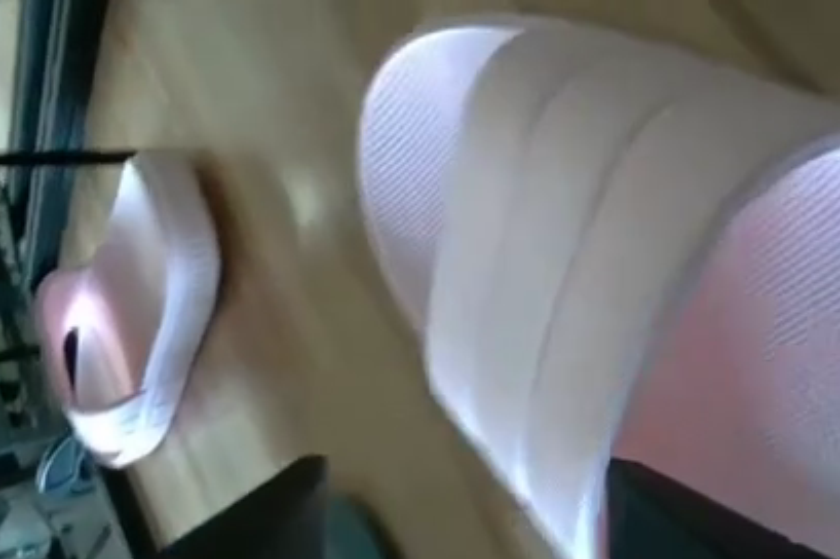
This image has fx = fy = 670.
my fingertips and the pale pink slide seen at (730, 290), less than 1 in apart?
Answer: no
